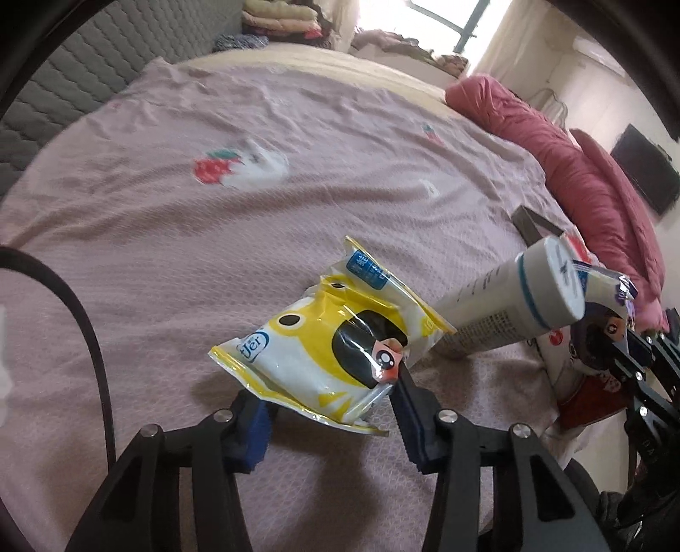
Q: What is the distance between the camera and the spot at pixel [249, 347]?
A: 94 mm
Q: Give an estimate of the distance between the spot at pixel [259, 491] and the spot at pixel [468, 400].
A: 137 mm
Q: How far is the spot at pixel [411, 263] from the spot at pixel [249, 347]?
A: 148 mm
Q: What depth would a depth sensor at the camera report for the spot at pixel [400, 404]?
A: 92 mm
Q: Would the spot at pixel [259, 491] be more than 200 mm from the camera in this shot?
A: No
